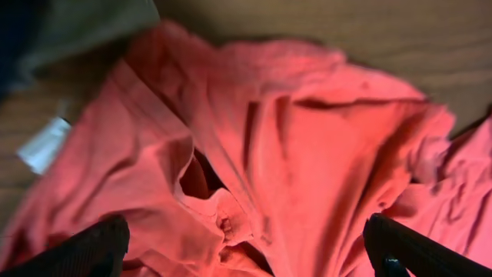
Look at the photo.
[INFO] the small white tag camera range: 15.7cm
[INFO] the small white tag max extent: 3.5cm
